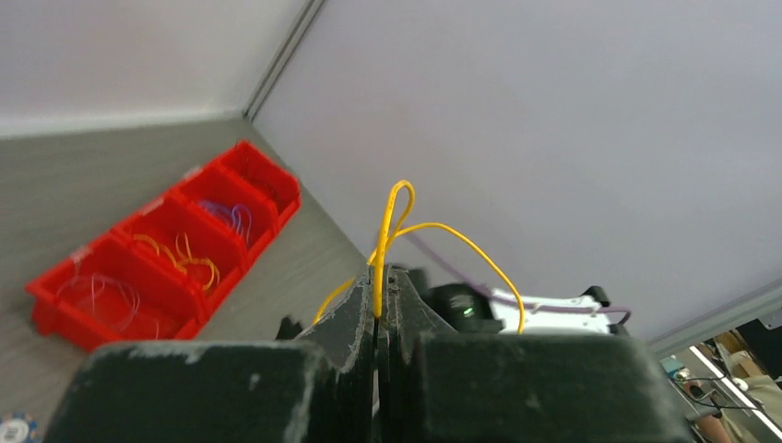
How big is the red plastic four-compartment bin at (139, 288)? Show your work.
True size ≈ 48.3 cm
Edges: (69, 339), (296, 181)
Apparent size = √((296 - 69)² + (339 - 181)²) = 277 px
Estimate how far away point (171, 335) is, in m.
0.58
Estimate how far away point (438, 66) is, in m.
0.83
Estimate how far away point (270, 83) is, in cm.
100.6
